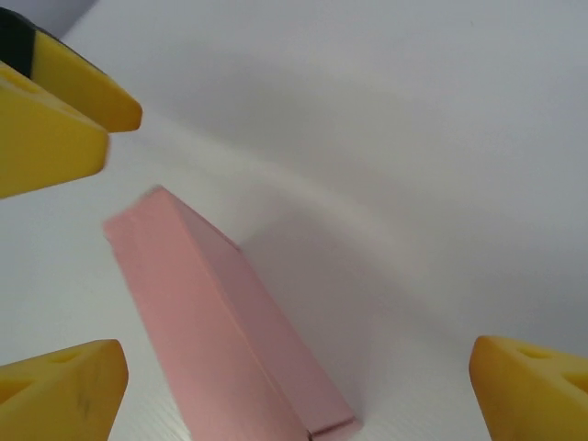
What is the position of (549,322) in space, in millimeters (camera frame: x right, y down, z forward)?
(143, 58, 201)

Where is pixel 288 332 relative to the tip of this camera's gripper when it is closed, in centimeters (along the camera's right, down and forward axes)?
(-0.6, 3.6, 13.7)

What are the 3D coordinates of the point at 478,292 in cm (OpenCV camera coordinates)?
(11.2, 4.5, 21.9)

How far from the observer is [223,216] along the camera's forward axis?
12.04 inches

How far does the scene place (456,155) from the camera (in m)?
0.262

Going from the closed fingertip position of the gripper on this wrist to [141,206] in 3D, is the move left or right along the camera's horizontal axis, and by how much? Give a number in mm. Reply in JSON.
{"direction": "left", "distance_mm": 86}

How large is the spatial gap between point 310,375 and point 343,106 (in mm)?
223

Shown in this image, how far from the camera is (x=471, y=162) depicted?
25.6 centimetres

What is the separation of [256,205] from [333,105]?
113 millimetres

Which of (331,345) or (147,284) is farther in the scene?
(331,345)

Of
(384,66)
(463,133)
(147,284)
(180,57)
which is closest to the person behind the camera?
(147,284)

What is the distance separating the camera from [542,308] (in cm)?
20.5

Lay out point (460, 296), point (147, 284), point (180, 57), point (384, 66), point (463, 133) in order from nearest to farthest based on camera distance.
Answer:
point (147, 284) < point (460, 296) < point (463, 133) < point (384, 66) < point (180, 57)

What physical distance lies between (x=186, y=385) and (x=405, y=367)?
130 mm

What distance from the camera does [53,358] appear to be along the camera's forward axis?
0.080 metres

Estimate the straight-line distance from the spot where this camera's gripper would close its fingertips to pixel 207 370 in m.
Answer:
0.074

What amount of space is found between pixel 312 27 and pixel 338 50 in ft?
0.168

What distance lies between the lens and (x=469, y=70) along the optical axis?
11.38 inches

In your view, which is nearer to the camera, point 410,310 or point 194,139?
point 410,310

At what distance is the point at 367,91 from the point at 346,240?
0.140 m

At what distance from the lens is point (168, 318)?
165 millimetres

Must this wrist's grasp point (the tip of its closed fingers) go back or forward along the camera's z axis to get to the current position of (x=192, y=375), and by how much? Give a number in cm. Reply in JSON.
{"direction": "forward", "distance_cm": 5.8}

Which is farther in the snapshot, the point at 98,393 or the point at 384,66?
the point at 384,66

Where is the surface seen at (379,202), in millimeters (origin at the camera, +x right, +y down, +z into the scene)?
(62, -13, 265)

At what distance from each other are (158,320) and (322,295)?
4.60 inches

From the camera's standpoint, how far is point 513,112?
26.1cm

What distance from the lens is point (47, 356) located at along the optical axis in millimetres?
81
